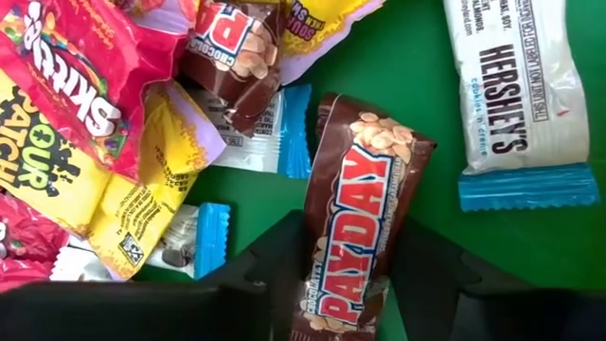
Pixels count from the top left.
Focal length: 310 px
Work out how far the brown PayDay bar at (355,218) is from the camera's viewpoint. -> about 0.088 m
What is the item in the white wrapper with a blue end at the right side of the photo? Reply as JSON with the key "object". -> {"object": "Hershey's cookies 'n' creme bar"}
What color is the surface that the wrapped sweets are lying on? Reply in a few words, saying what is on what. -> Candy on a green surface
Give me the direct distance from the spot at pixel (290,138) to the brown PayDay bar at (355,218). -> about 0.041 m
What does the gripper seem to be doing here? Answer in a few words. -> Picking up a candy bar
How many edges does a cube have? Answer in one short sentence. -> A cube has 12 edges.
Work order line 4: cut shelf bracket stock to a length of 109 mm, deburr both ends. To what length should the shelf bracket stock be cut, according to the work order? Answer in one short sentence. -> The shelf bracket stock should be cut to 109 mm.
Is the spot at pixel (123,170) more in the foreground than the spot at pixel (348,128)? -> no
